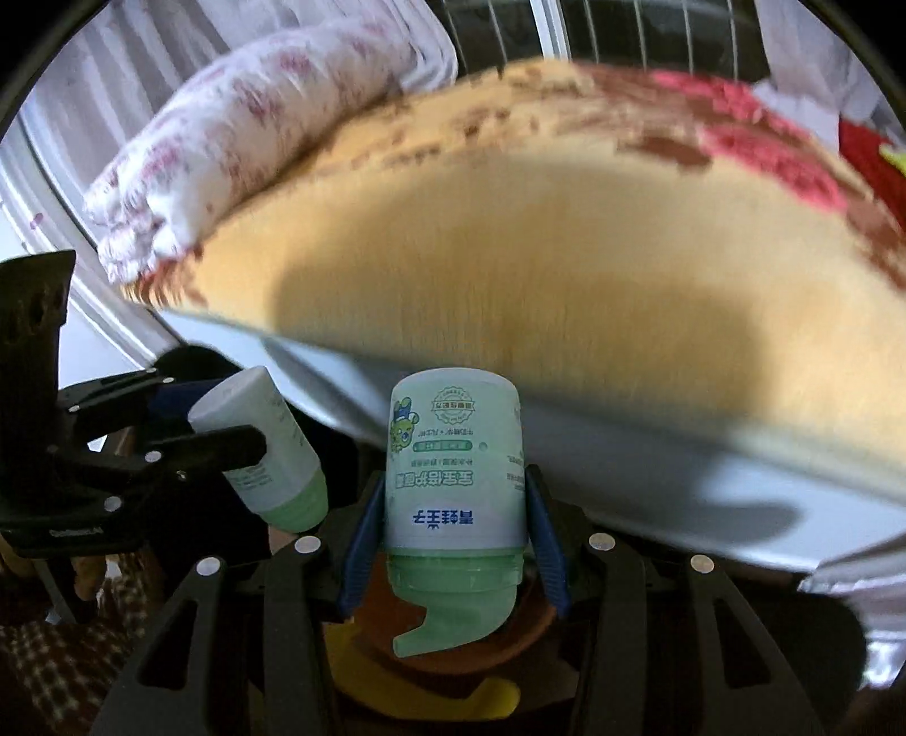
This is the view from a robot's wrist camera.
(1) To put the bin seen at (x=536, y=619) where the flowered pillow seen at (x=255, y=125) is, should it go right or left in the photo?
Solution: left
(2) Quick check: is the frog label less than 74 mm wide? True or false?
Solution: true
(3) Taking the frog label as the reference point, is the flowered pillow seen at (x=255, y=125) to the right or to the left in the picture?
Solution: left
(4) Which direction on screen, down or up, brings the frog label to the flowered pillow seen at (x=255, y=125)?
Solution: up
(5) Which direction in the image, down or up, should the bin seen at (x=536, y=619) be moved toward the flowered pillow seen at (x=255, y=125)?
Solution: up
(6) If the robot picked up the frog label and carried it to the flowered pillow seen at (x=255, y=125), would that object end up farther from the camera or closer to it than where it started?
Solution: farther
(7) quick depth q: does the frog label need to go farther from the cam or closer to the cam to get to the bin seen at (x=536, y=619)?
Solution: farther
